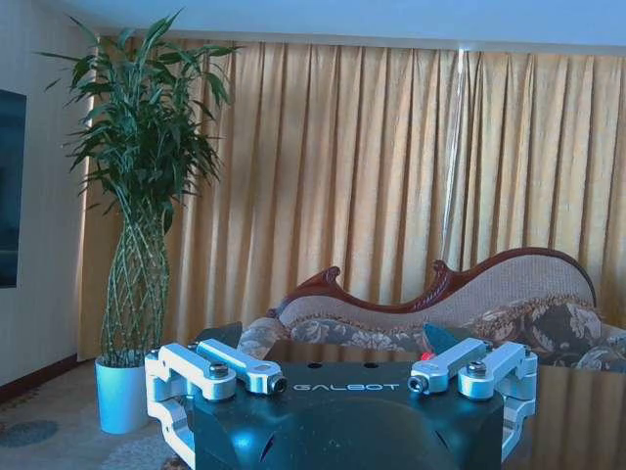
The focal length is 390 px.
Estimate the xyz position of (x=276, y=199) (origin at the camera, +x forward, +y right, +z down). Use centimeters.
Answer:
(264.2, -26.1, -28.1)

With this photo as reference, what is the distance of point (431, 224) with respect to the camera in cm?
254.4

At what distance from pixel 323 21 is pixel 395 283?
166.6cm

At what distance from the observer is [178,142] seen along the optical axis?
1.77 m

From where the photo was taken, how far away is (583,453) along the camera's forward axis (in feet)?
1.66

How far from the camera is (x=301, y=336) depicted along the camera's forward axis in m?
1.78

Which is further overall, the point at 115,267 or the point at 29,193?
the point at 29,193

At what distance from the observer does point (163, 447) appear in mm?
1768

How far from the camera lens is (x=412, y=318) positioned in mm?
1979

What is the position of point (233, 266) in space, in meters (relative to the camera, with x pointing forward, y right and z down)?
(2.669, -0.562, 0.184)

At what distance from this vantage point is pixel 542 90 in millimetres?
2527

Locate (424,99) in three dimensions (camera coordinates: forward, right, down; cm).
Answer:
(255.0, 73.5, -93.6)

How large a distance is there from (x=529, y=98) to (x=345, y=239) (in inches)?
60.50

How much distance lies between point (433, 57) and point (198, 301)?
229.3 cm

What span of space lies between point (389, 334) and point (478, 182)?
1333 mm

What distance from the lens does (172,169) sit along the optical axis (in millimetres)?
1935

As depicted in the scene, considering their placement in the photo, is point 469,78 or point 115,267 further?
point 469,78

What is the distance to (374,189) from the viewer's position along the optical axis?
8.418 ft

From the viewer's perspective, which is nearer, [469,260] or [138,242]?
[138,242]

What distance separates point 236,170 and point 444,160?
140.3 cm

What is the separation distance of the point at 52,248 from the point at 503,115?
3057mm
